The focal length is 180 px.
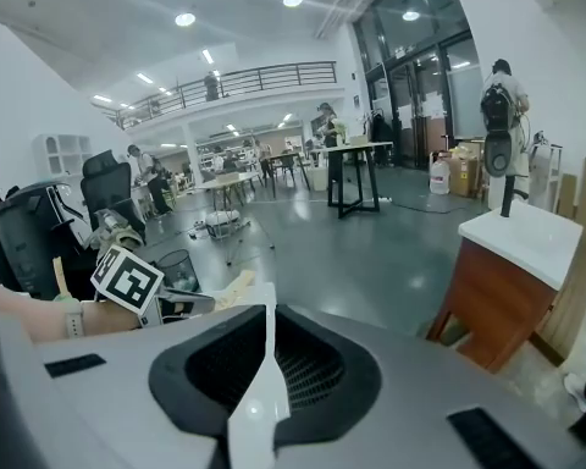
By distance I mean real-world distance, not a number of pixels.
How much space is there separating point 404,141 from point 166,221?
558.7 centimetres

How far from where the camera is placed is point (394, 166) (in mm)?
4406

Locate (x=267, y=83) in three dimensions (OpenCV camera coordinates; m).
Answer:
(-0.685, -4.683, 4.617)

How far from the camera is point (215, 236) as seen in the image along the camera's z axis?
199.0 centimetres

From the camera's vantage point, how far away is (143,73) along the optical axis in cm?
345.8

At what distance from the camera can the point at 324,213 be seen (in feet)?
7.336

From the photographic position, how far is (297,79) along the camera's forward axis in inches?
185.99

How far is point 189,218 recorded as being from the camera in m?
2.939

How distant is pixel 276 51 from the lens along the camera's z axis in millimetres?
4307

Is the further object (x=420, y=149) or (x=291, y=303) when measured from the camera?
(x=420, y=149)

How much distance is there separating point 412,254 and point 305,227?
1024 mm

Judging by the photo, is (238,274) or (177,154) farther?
(177,154)

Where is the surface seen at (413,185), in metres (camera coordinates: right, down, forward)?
(2.051, -0.786, 2.808)

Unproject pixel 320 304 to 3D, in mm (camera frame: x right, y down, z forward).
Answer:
(157, 396, 1025)

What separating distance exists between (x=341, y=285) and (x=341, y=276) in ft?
0.273

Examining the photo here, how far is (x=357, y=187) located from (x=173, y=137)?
5464 mm

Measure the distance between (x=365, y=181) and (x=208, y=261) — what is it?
10.182 ft

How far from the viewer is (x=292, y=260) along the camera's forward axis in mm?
1438

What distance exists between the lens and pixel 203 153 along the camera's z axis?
4.602m

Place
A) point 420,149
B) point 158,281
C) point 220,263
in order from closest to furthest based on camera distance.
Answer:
point 158,281 < point 220,263 < point 420,149

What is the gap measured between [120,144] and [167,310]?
4.627 metres

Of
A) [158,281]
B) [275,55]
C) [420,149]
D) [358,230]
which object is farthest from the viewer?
[275,55]

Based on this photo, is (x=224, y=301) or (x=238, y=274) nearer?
(x=224, y=301)
